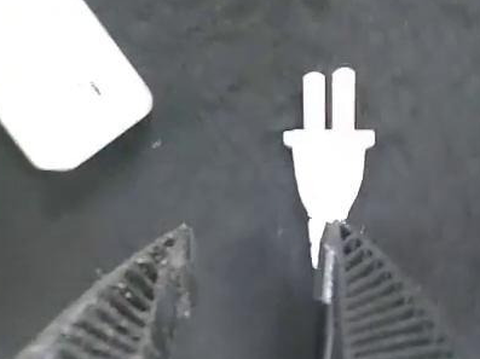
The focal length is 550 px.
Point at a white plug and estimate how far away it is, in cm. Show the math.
Location: (328, 156)
Edges: (295, 173), (364, 157)
Apparent size = √((364 − 295)² + (173 − 157)²) = 71 px
Physical size ≈ 2.0 cm
Distance = focal length × physical size / apparent size = 550 × 2.0 / 71 = 15.5 cm
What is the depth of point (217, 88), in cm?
14.8
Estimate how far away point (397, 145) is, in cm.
15.7
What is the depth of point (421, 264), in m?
0.16
